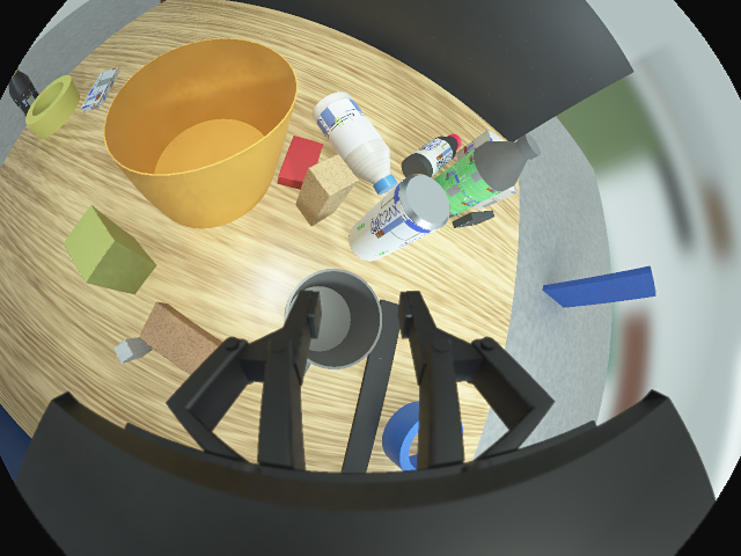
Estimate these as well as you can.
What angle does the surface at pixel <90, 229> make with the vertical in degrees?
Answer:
90
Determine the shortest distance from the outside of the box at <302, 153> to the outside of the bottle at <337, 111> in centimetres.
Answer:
0.9
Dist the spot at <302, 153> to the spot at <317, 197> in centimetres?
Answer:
9.5
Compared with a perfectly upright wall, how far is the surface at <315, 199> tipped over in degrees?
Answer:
0
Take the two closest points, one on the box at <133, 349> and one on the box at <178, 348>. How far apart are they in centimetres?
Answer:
0.8
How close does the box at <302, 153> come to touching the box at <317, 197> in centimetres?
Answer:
0.6
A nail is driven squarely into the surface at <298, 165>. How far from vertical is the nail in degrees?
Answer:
0
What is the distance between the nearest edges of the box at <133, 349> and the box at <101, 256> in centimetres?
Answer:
4.8
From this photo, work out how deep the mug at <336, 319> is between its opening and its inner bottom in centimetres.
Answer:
6.7
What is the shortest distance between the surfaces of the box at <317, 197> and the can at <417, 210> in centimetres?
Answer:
2.9
